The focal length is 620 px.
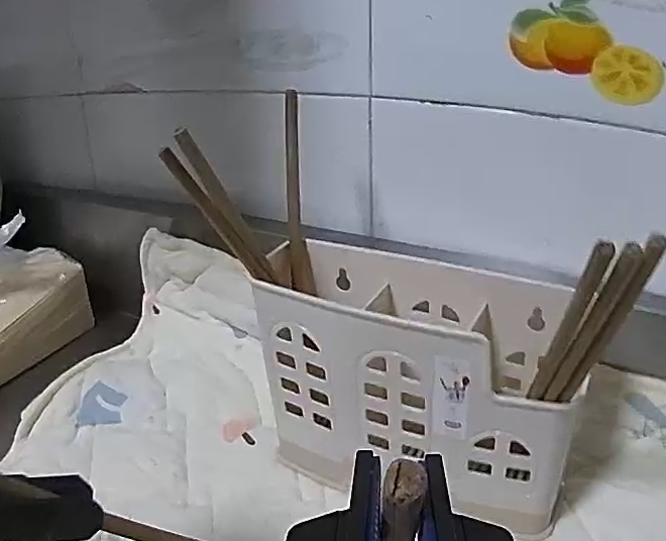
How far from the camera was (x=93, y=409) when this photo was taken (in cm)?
45.6

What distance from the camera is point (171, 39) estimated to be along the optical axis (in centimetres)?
50.0

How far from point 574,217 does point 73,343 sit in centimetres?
47.6

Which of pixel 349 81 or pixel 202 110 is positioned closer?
pixel 349 81

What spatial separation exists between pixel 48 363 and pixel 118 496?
0.22 m

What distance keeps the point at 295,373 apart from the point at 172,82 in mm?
299

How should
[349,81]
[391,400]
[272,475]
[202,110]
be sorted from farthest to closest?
[202,110]
[349,81]
[272,475]
[391,400]

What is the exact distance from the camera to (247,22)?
0.46 meters

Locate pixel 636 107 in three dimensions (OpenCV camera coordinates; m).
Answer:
(0.183, -0.103, 0.339)

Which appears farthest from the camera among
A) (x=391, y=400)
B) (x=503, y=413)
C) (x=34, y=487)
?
(x=391, y=400)

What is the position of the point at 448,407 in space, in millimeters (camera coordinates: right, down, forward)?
(60, 71, 315)

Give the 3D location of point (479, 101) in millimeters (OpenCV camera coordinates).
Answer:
(95, -112, 391)

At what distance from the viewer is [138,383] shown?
478 millimetres

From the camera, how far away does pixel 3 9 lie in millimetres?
603

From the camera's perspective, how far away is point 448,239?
0.45 meters

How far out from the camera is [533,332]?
1.111ft

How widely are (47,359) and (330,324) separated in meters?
0.37

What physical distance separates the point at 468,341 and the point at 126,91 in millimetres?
423

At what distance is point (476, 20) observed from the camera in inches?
14.53

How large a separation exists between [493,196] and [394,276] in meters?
0.10

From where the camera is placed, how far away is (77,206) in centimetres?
61.1

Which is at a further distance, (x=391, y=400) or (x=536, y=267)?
(x=536, y=267)
